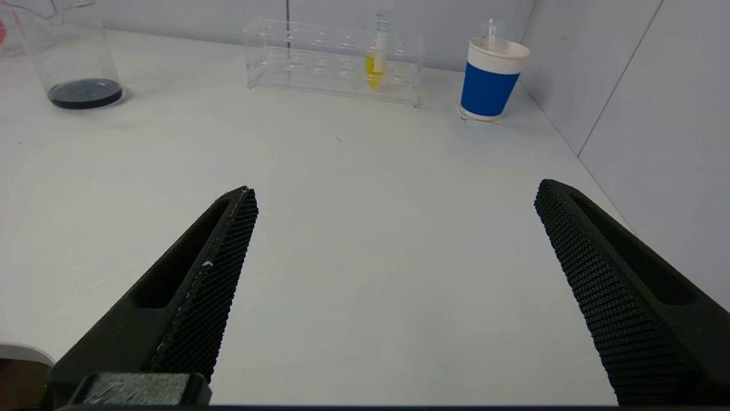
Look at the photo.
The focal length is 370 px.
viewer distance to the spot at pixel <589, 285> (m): 0.093
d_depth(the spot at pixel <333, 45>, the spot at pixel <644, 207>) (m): 0.310
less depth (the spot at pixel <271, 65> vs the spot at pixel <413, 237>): spot at pixel <413, 237>
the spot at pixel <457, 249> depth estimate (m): 0.308
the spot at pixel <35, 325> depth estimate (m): 0.219
